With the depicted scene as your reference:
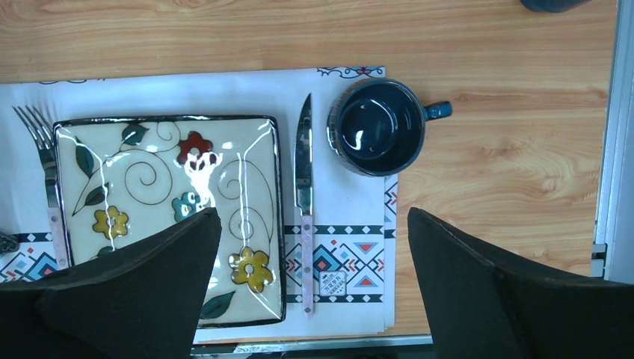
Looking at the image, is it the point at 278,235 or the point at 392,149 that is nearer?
the point at 392,149

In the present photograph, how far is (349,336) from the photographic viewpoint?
35.7cm

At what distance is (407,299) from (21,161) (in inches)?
16.68

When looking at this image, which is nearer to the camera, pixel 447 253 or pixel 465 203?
pixel 447 253

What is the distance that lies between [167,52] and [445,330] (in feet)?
1.06

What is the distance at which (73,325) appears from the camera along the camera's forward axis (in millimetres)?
61

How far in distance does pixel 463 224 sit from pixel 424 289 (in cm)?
23.7

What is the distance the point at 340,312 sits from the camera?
1.148 feet

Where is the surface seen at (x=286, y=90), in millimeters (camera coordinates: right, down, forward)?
(-26, -83, 309)

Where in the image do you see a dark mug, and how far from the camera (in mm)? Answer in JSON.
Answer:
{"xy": [378, 127], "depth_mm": 305}

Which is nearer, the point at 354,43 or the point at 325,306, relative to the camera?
the point at 354,43

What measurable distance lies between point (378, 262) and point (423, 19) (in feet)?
0.81

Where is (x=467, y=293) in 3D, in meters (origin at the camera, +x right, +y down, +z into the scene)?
(0.044, 0.033, 0.092)

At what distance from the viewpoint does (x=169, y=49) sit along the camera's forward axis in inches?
12.07

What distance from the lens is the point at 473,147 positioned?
0.32 meters

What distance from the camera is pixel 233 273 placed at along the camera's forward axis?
0.33 metres

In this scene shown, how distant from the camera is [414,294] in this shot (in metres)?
0.35

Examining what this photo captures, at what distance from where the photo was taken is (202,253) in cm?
12.8
